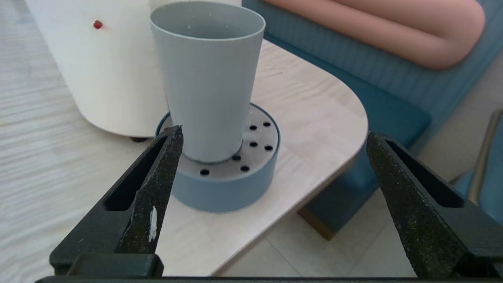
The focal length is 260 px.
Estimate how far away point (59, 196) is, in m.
0.236
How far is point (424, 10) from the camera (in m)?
0.777
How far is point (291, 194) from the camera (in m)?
0.260
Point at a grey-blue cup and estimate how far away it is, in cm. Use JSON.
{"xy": [208, 78], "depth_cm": 16.3}
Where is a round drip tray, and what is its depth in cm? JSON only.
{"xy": [224, 193], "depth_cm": 21.7}
